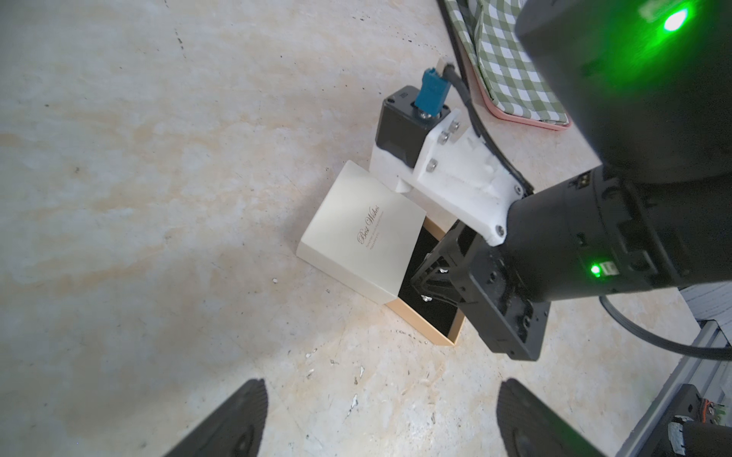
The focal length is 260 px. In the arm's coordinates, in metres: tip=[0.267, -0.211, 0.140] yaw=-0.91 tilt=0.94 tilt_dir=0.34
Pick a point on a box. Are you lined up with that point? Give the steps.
Box: pixel (370, 237)
Where the gripper would land if lowered straight down: (311, 372)
Error right in the image ≈ 0.033 m
Error up in the image ≈ 0.098 m
Image right, in the arm's axes = (cos(yaw), sin(yaw)) = (cos(-0.91), sin(-0.91)) = (0.614, -0.790)
Image up, in the arm's axes = (-sin(yaw), cos(yaw)) = (0.790, 0.614)
Move = error right × image right + error up × image up = 0.033 × (0.614, -0.790) + 0.098 × (0.790, 0.614) = (0.098, 0.034) m
New position = tip + move = (0.267, -0.211) + (0.098, 0.034) = (0.365, -0.177) m
Length of the move = √(0.098² + 0.034²) = 0.104 m
Lined up (within 0.02 m)? 0.104 ≥ 0.02, so no
